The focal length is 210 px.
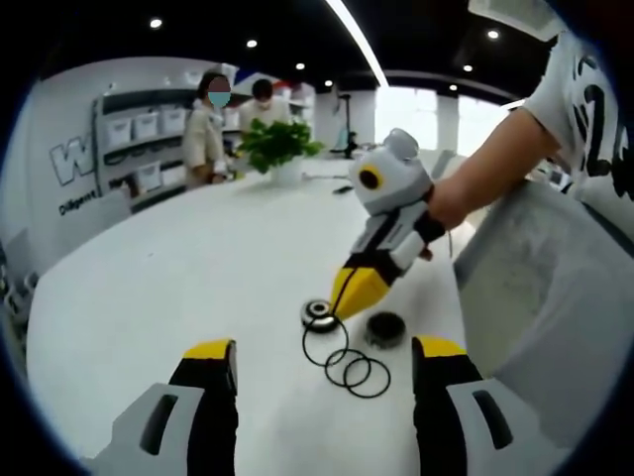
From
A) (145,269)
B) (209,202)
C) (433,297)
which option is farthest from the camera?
(209,202)

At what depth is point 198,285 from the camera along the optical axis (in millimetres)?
283

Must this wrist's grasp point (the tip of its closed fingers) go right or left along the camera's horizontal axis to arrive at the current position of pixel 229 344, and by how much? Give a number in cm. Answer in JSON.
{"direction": "left", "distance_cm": 5.2}

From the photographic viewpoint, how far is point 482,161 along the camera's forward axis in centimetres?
20.1

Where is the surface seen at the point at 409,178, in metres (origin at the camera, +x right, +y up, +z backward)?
(0.084, 0.063, -0.183)

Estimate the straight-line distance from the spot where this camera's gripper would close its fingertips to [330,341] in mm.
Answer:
97

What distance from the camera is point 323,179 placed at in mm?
986

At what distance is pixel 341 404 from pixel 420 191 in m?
0.21

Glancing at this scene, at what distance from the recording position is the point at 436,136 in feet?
12.97

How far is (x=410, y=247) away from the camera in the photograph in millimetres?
169

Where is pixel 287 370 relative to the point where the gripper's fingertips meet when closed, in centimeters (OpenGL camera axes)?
(-3.6, -6.1, -5.5)

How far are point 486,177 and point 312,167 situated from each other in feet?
4.22

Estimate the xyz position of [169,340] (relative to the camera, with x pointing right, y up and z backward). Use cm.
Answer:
(-18.2, -11.6, -18.3)

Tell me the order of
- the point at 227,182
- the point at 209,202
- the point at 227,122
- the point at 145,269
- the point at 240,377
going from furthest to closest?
1. the point at 227,122
2. the point at 227,182
3. the point at 209,202
4. the point at 145,269
5. the point at 240,377

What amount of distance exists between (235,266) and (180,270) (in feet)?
0.37

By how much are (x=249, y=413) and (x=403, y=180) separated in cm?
25.3

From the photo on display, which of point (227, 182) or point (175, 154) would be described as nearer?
point (227, 182)

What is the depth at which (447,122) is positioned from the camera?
371.1 cm

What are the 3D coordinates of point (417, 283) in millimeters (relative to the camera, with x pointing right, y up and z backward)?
(139, -58, -281)

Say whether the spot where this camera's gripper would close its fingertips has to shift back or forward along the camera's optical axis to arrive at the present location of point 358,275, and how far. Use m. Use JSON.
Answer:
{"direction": "forward", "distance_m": 0.059}

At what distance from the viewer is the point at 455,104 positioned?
135.11 inches

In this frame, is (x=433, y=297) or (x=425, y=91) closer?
(x=433, y=297)

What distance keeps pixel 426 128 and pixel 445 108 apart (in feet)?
2.54

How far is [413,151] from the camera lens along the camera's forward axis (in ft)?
0.61

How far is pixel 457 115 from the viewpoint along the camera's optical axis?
3526 millimetres

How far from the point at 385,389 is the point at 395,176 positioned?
0.653 feet
